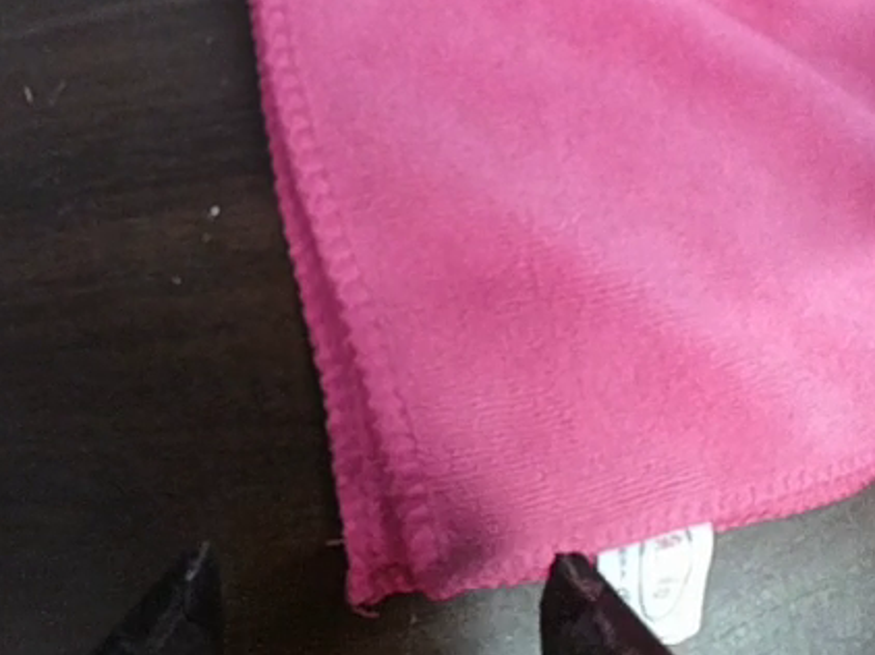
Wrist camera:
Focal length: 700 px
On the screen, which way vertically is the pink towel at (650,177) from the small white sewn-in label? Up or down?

up

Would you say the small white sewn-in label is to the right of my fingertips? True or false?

true

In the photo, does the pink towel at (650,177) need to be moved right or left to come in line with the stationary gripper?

left

